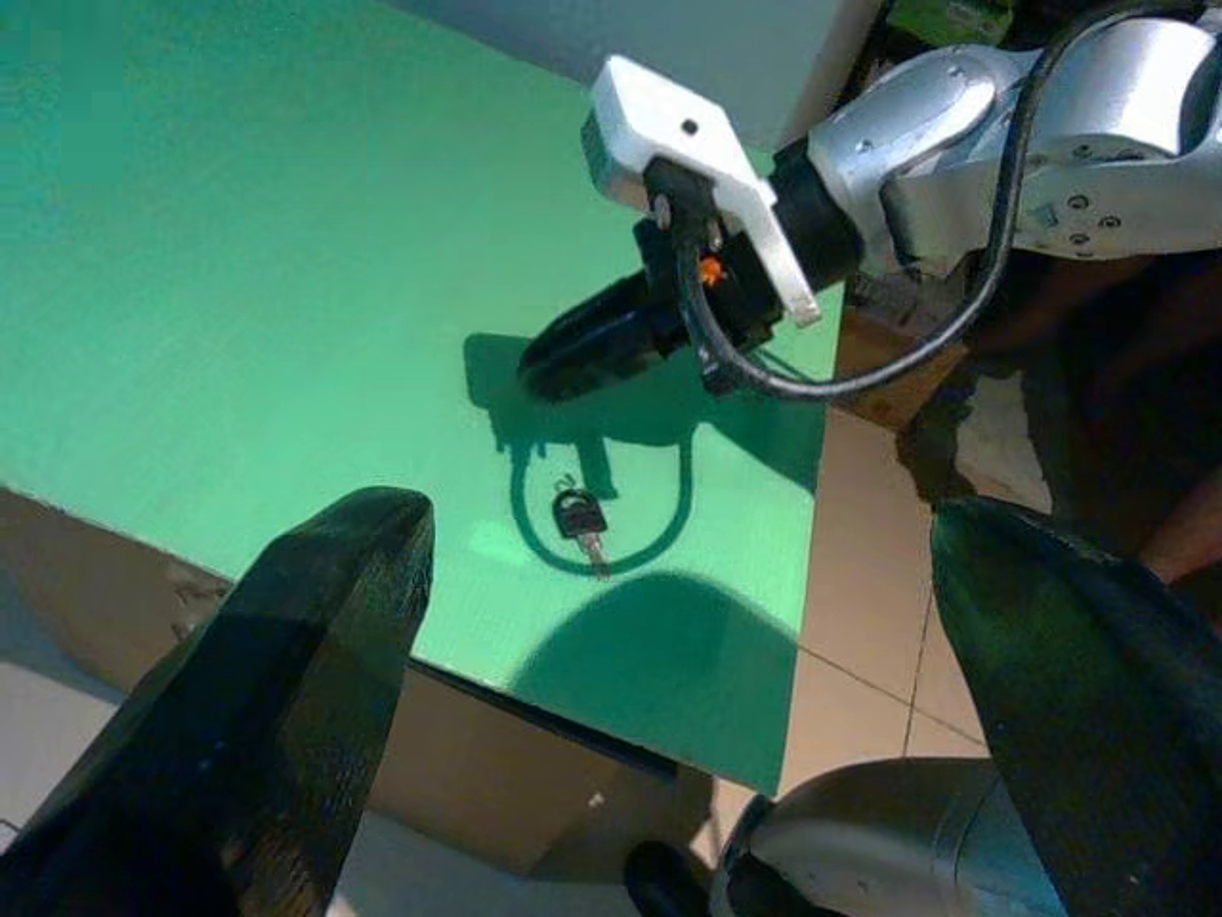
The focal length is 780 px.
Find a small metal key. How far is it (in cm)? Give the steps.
Location: (575, 507)
Edges: (568, 490), (604, 579)
Size in pixels = sqrt((604 - 568)^2 + (579 - 490)^2) = 96 px
Real size: about 4.2 cm
Distance from the camera = focal length * real size / size in pixels = 780 * 4.2 / 96 = 34.1 cm
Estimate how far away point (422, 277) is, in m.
0.39
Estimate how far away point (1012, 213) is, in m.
0.21
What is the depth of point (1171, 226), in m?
0.21
